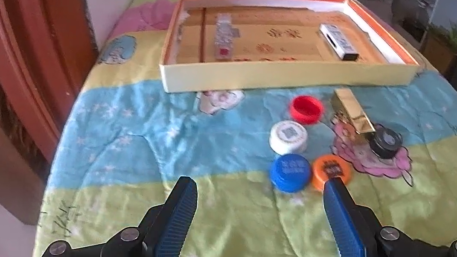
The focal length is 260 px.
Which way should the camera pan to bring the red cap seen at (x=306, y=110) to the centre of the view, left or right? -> right
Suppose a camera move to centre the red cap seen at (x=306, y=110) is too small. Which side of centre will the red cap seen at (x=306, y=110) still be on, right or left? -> right
